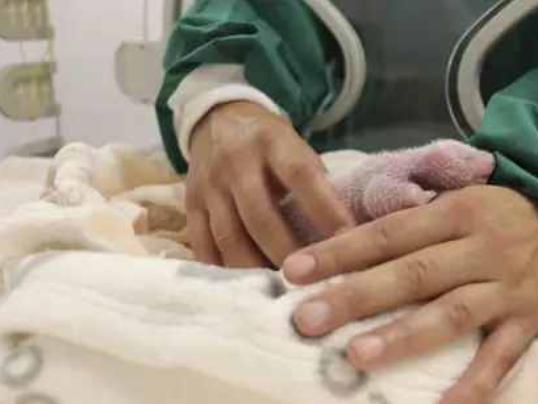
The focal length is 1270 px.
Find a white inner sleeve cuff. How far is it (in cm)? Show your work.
Position in the image: (211, 96)
Edge pixels: (174, 113), (247, 83)
Size in pixels = √((247 - 174)² + (113 - 83)²) = 79 px
Physical size ≈ 6.1 cm
Depth = focal length · physical size / size in pixels = 1270 · 6.1 / 79 = 98.1 cm
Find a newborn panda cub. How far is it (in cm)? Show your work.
Position in the image: (397, 182)
Edge pixels: (284, 216), (492, 155)
Size in pixels = √((492 - 284)² + (216 - 155)²) = 217 px
Physical size ≈ 13.3 cm
Depth = focal length · physical size / size in pixels = 1270 · 13.3 / 217 = 77.8 cm
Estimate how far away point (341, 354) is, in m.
0.685
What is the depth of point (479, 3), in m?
1.016
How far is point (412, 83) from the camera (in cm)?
106.9
